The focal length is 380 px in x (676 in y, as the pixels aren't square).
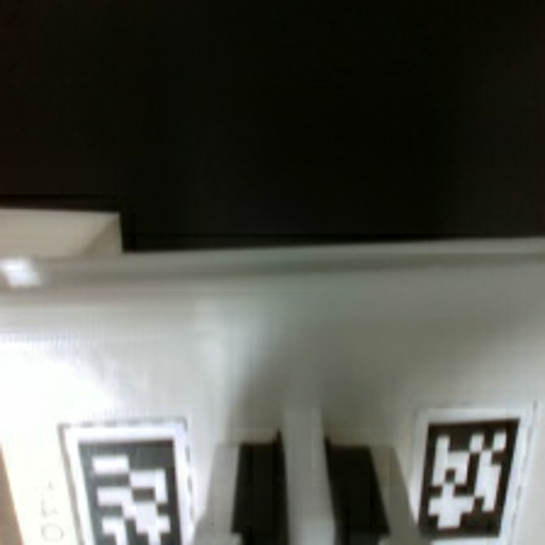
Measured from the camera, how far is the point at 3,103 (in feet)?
0.47

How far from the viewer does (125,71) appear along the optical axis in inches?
5.49

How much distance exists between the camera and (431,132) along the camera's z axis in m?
0.14

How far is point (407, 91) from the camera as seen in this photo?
137 millimetres

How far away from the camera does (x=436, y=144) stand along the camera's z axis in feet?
0.46

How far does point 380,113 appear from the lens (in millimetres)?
139

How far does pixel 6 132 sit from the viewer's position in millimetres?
146

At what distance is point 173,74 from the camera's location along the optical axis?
139 mm

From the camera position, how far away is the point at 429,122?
139 millimetres
